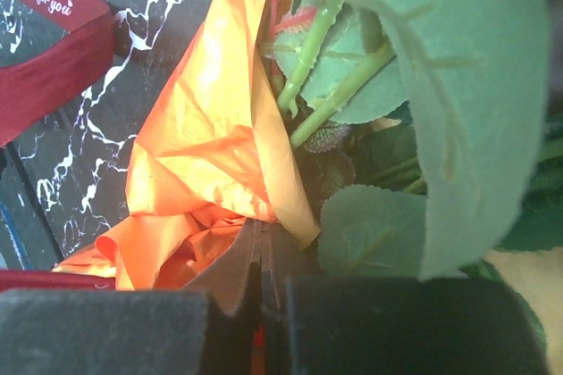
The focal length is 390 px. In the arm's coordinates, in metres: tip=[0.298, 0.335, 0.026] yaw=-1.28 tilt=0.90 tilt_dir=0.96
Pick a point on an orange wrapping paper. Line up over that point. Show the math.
Orange wrapping paper: pixel (214, 176)
Where the gripper would land: (285, 213)
Offset right in the image ≈ -0.001 m
Offset up in the image ≈ 0.022 m
Image right, in the arm's axes = (cos(yaw), sin(yaw)) = (cos(-1.28), sin(-1.28)) = (0.287, -0.958)
Image up, in the arm's axes = (-sin(yaw), cos(yaw)) = (0.958, 0.287)
Move = offset right * image right + offset up * image up = -0.001 * (0.287, -0.958) + 0.022 * (0.958, 0.287) = (0.021, 0.007) m
New position = tip + move = (0.298, 0.335) + (0.021, 0.007) = (0.319, 0.342) m
Distance to move = sqrt(0.021^2 + 0.007^2) = 0.022 m
Lined up to begin with (within 0.02 m)? 0.022 >= 0.02, so no
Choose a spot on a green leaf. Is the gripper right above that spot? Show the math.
Green leaf: pixel (380, 97)
Where the gripper would land: (285, 213)
Offset right in the image ≈ 0.052 m
Offset up in the image ≈ 0.048 m
Image right, in the arm's axes = (cos(yaw), sin(yaw)) = (cos(-1.28), sin(-1.28)) = (0.287, -0.958)
Image up, in the arm's axes = (-sin(yaw), cos(yaw)) = (0.958, 0.287)
Move = offset right * image right + offset up * image up = 0.052 * (0.287, -0.958) + 0.048 * (0.958, 0.287) = (0.061, -0.036) m
New position = tip + move = (0.298, 0.335) + (0.061, -0.036) = (0.359, 0.299) m
Distance to move = sqrt(0.061^2 + (-0.036)^2) = 0.071 m
Lined up (within 0.02 m)? 0.071 >= 0.02, so no
